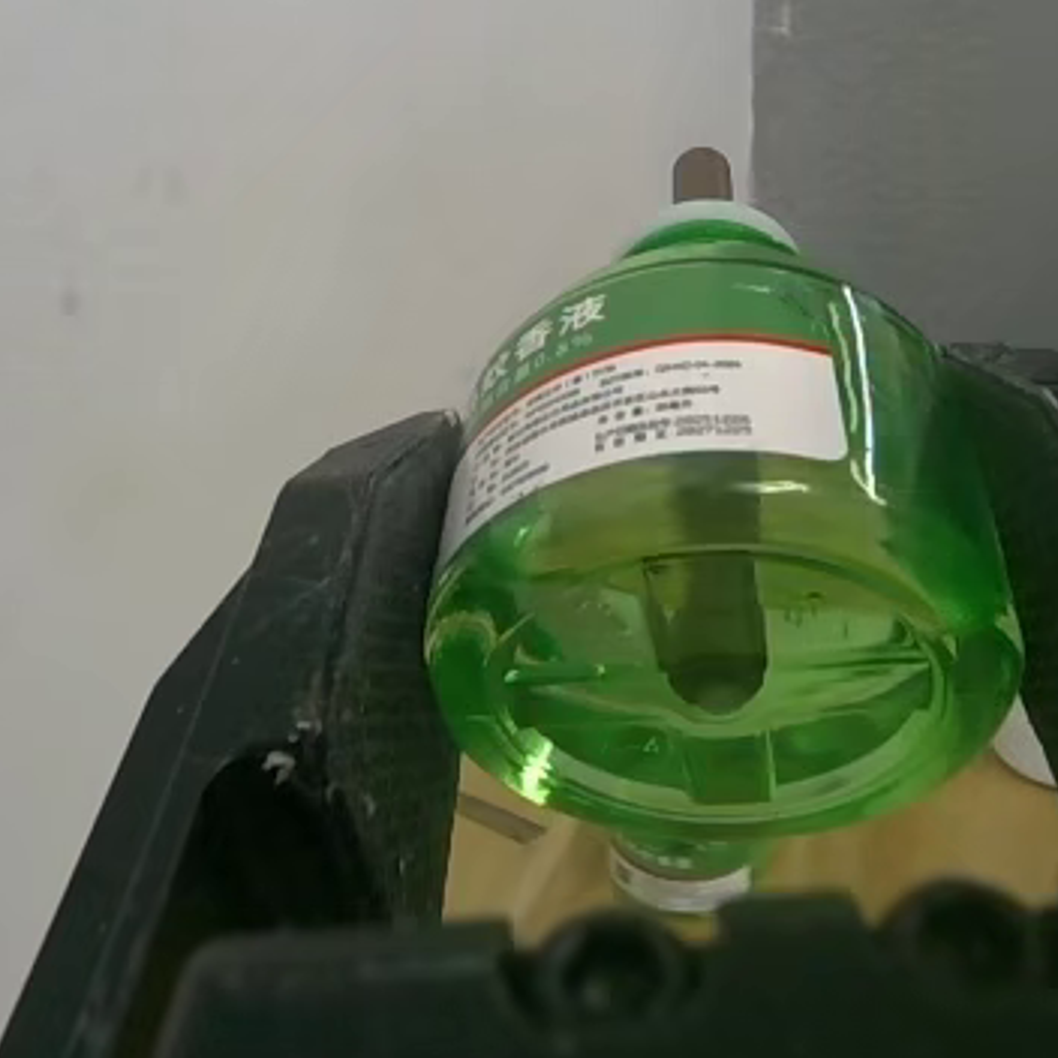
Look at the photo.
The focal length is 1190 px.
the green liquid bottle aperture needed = 4.6 cm
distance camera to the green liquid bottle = 8.3 cm
